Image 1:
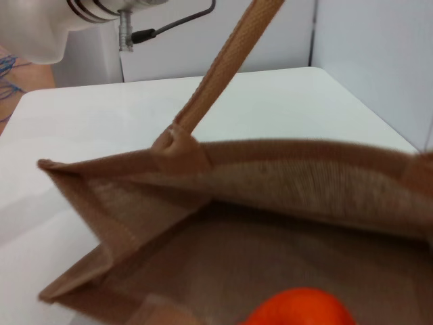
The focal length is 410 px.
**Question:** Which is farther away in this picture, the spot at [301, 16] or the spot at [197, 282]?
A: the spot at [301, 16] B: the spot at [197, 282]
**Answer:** A

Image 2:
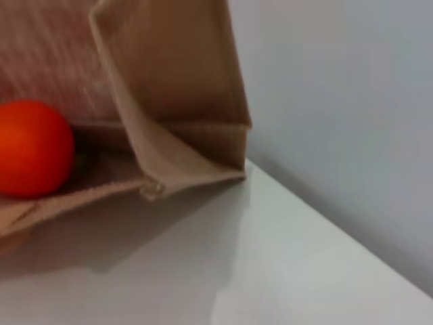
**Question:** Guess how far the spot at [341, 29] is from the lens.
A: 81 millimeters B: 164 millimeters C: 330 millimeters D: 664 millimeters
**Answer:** C

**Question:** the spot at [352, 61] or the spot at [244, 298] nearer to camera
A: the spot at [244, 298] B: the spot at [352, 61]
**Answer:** A

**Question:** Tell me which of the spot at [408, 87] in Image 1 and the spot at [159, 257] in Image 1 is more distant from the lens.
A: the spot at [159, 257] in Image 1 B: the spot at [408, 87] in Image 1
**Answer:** B

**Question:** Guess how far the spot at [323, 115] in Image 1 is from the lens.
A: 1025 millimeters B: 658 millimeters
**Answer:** B

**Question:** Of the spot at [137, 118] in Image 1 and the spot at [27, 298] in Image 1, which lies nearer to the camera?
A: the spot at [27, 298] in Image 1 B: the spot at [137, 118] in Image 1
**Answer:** A

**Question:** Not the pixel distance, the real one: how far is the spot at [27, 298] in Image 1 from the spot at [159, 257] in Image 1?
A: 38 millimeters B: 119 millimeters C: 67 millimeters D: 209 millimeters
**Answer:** B

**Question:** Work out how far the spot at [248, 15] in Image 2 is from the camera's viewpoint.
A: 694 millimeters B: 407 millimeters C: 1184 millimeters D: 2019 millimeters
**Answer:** B

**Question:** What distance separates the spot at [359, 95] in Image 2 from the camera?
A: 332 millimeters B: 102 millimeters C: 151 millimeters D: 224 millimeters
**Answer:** A

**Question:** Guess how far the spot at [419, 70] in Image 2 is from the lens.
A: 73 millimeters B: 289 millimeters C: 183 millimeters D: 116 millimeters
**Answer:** B

